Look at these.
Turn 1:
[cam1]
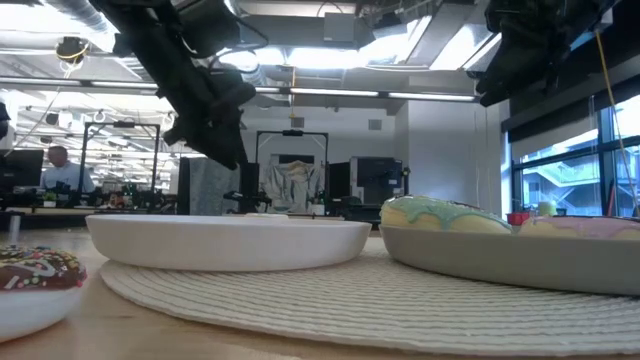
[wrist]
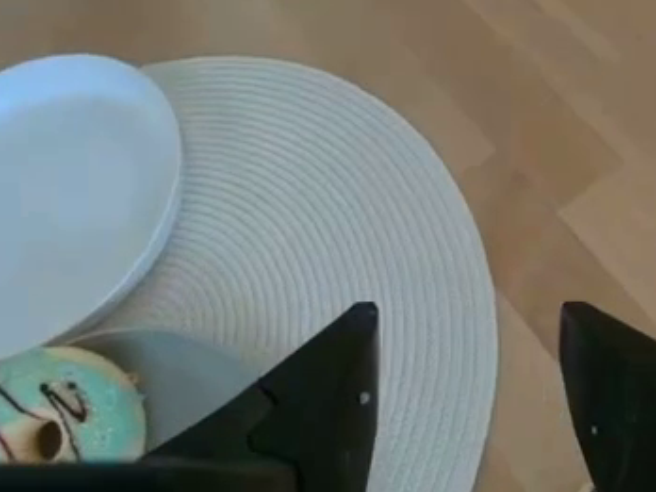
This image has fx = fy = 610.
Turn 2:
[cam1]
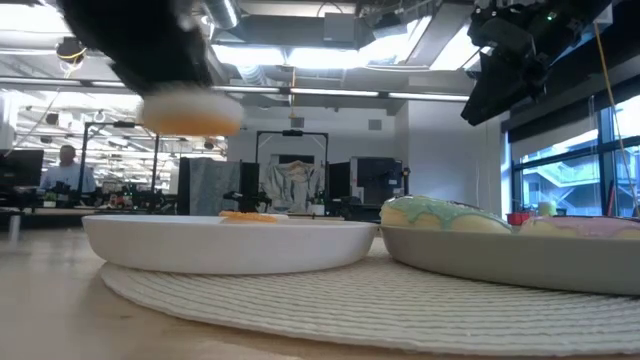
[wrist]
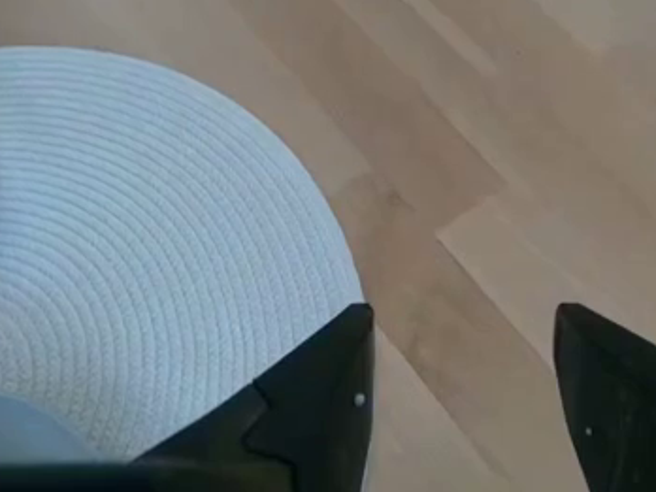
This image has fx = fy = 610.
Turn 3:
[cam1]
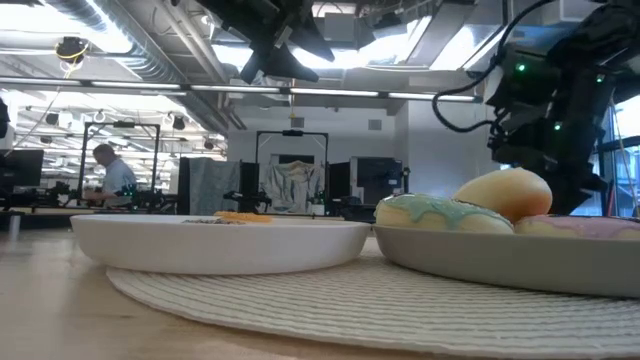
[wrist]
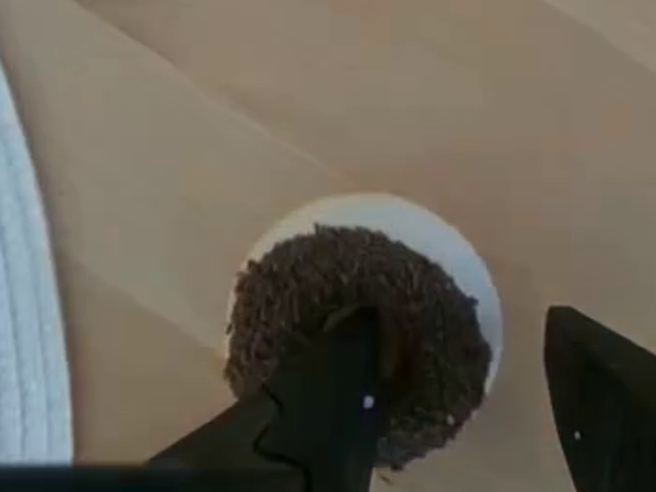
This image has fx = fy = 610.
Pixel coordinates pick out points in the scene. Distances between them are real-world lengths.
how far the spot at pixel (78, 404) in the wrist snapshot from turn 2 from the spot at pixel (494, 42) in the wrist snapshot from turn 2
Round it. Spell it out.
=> Eleven inches.
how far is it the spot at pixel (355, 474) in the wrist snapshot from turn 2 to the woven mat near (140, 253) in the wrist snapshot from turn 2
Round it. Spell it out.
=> Nine inches.
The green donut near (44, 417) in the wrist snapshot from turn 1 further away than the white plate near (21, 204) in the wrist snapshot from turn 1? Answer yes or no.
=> No.
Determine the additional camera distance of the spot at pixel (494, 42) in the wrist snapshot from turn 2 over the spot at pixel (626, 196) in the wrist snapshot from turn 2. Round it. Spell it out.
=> Two inches.
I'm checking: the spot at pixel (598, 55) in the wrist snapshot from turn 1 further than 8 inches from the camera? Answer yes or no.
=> Yes.
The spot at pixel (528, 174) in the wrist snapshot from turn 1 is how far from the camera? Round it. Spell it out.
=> Twelve inches.
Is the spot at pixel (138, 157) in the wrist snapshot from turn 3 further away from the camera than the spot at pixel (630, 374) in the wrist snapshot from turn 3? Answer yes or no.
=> Yes.
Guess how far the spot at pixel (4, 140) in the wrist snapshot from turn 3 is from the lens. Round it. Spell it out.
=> Six inches.
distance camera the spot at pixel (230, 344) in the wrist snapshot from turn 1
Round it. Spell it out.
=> Thirteen inches.
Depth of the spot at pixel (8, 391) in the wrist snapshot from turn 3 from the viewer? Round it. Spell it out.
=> Six inches.
